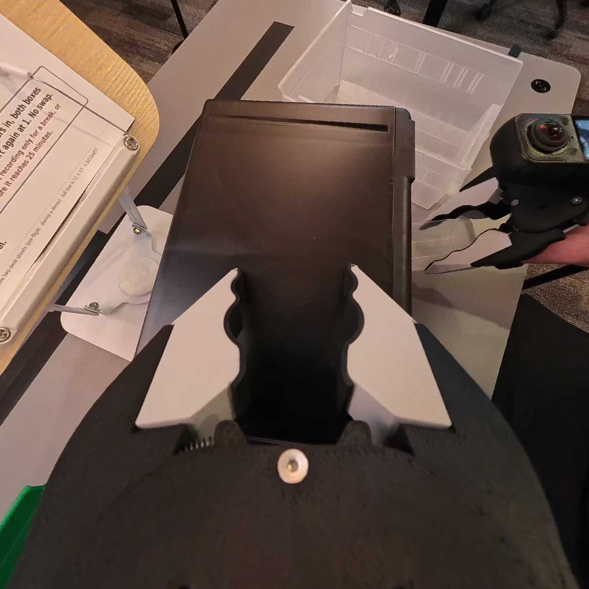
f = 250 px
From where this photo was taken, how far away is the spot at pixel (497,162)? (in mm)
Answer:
178
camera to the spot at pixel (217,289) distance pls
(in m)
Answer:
0.110
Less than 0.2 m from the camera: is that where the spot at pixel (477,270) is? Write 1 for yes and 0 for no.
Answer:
0
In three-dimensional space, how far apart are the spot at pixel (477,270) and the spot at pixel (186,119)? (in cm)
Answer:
57.2
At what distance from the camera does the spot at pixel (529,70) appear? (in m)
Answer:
0.478
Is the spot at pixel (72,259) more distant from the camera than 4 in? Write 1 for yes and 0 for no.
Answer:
1
